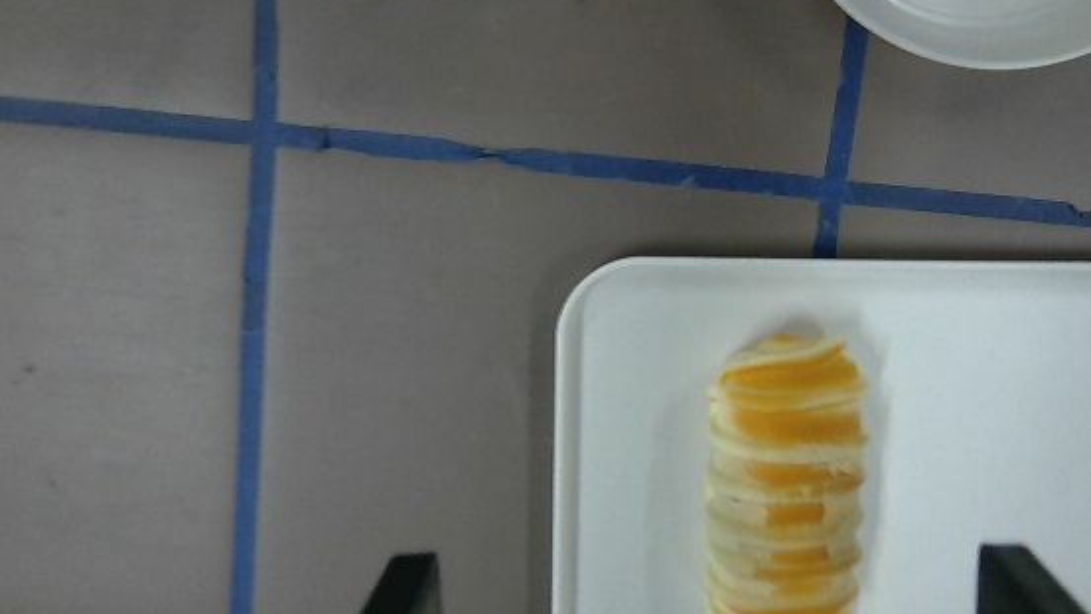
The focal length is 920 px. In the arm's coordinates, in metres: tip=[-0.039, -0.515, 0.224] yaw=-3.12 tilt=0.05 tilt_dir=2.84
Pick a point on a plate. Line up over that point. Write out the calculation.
Plate: at (1058, 407)
Spot straight below the gripper: (640, 307)
Error right in the image ≈ 0.184 m
Error up in the image ≈ -0.051 m
Image right, in the arm's axes = (cos(yaw), sin(yaw)) = (cos(-3.12), sin(-3.12)) = (-1.000, -0.022)
Image up, in the arm's axes = (-sin(yaw), cos(yaw)) = (0.022, -1.000)
Move = error right * image right + error up * image up = 0.184 * (-1.000, -0.022) + (-0.051) * (0.022, -1.000) = (-0.185, 0.047) m
New position = tip + move = (-0.039, -0.515) + (-0.185, 0.047) = (-0.224, -0.468) m
Length of the move = sqrt((-0.185)^2 + 0.047^2) = 0.191 m
Already lined up (within 0.02 m)? 0.191 >= 0.02, so no
